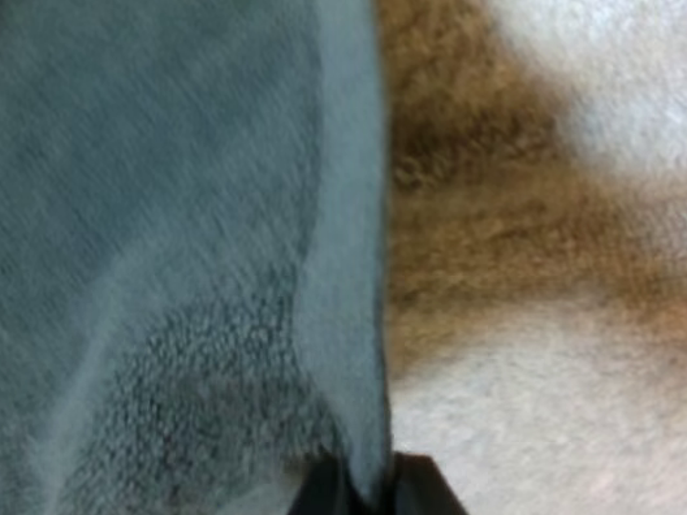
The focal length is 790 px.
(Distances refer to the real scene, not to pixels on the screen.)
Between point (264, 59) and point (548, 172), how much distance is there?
83 mm

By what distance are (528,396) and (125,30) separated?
0.458 feet

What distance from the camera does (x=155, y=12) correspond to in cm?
15.9

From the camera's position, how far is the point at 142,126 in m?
0.165

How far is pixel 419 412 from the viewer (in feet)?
0.774

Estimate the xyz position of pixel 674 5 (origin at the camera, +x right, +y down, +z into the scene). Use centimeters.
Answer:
(7.4, -5.7, 18.1)

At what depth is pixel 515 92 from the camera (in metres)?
0.201

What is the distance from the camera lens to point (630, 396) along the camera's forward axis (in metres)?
0.207

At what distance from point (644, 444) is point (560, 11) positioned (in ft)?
0.368

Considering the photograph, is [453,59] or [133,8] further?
[453,59]

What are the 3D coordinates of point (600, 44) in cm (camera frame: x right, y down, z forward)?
(6.1, -5.0, 19.0)

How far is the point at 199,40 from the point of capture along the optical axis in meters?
0.159

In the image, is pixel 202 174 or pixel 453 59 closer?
pixel 202 174

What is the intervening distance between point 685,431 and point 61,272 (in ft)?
0.514

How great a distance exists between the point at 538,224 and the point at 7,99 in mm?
130

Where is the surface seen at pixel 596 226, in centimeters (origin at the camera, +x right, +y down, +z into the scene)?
(6.3, -0.8, 20.1)

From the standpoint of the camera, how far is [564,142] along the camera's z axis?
19.9 cm

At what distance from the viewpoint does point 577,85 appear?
19.4 cm

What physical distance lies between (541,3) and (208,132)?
0.089 metres

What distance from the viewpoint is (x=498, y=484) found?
0.230 meters

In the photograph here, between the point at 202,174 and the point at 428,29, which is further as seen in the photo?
the point at 428,29
